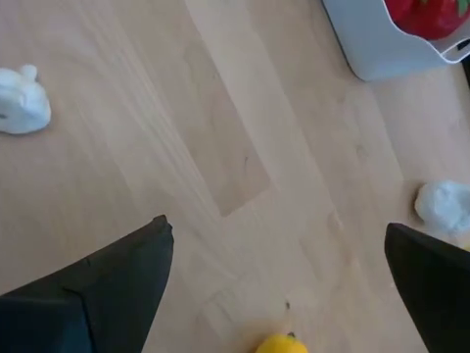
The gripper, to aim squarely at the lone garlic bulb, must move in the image up.
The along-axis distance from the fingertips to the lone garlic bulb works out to 6 cm.
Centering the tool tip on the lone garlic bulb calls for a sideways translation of 13 cm left.
